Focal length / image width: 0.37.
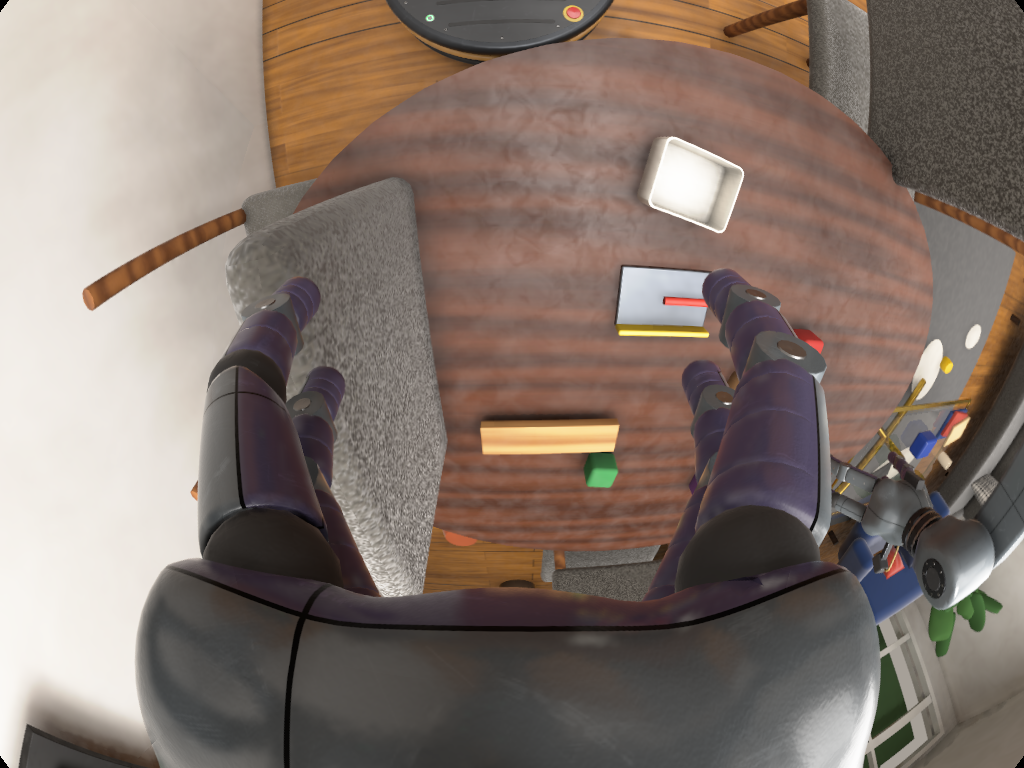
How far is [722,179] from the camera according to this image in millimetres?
391

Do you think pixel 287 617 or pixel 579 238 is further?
pixel 579 238

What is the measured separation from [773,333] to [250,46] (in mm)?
1497

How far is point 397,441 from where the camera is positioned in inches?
14.84

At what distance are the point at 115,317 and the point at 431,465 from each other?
2.449ft

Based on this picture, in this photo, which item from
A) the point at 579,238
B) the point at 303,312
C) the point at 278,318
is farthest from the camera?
the point at 579,238

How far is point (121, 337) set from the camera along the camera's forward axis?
0.49 meters

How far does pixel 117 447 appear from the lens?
474mm

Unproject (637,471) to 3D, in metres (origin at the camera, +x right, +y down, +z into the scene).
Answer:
(0.246, 0.172, 0.708)

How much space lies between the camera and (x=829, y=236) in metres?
0.42

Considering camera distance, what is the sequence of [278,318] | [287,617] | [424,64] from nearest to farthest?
[287,617], [278,318], [424,64]

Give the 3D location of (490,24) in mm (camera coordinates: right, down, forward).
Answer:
(-49, -823, 597)

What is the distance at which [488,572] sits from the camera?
244.9 centimetres

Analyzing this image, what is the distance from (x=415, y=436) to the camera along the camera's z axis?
1.470 ft

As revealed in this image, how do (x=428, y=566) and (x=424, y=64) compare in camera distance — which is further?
(x=428, y=566)

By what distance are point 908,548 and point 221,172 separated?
1583mm

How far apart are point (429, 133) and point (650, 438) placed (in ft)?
1.95

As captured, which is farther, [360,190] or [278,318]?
[360,190]

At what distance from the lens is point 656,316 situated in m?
0.51

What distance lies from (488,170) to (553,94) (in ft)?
0.40

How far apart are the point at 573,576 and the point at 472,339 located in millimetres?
881

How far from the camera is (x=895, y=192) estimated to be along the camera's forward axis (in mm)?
353

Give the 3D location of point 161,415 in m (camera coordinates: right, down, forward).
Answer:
(-0.809, 0.073, 0.616)
